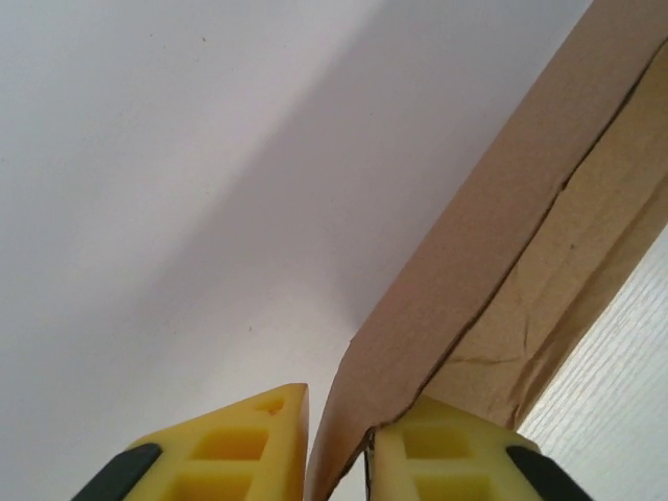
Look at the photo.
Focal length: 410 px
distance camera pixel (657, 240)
19.8cm
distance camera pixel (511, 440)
6.5cm
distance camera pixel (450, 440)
7.1cm
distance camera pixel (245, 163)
21.9cm
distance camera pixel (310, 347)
21.1cm
